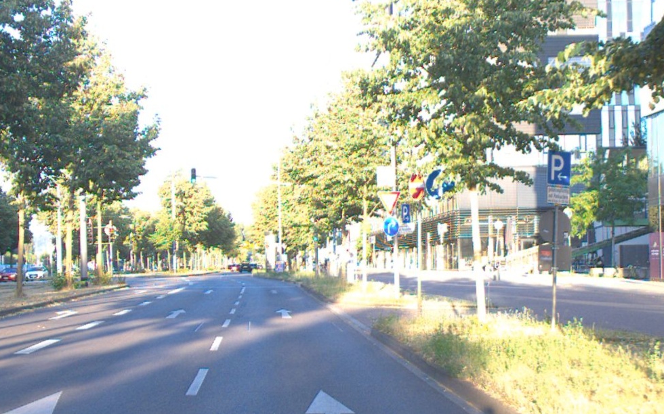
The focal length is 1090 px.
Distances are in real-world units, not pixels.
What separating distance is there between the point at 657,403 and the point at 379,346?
9847mm

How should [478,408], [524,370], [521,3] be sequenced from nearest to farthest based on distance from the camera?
[478,408] → [524,370] → [521,3]

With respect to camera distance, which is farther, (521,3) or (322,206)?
(322,206)

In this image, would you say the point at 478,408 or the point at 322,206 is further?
the point at 322,206

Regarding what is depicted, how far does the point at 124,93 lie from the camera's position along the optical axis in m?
46.7

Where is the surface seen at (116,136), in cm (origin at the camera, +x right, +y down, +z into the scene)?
(-908, -279, 4628)

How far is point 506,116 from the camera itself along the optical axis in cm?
1804

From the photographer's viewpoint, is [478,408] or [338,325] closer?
[478,408]

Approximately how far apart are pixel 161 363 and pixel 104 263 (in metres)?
42.5

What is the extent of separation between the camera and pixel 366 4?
19276 mm

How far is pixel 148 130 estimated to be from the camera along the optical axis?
48.8 m

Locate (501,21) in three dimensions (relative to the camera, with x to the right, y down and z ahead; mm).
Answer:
(2828, -2952, 18367)

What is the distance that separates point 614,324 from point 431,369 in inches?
387

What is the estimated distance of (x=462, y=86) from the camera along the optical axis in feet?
59.8

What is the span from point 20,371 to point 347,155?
2532 cm

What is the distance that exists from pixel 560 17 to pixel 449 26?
1.87 meters

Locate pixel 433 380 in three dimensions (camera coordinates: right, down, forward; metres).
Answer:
(1.28, 2.10, 13.75)

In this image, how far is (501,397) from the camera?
35.7ft

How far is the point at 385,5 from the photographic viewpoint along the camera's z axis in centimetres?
1773

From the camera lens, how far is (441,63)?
59.0 ft

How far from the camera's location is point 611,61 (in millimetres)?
9541

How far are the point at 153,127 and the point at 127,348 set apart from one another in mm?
30750

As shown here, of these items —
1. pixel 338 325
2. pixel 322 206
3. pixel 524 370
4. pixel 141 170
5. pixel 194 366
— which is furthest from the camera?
pixel 322 206
